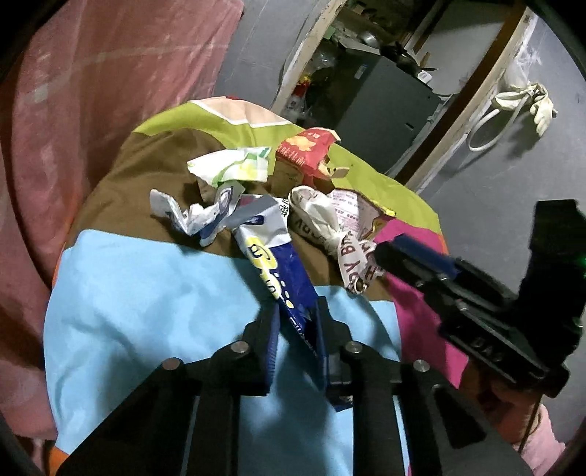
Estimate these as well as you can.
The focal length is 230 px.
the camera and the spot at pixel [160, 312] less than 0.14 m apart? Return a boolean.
true
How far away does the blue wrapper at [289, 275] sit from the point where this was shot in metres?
It's roughly 0.129 m from the lens.
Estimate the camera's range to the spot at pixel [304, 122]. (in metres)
Estimated at 1.459 m.
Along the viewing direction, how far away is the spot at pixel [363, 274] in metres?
The camera is 0.160 m from the spot at pixel [363, 274].
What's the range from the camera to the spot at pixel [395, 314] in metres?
Depth: 0.175 m.
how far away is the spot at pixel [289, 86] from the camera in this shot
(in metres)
Roughly 0.585 m from the viewpoint.
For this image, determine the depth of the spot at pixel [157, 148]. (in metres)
0.154 m or so.
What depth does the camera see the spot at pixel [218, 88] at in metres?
0.548 m.
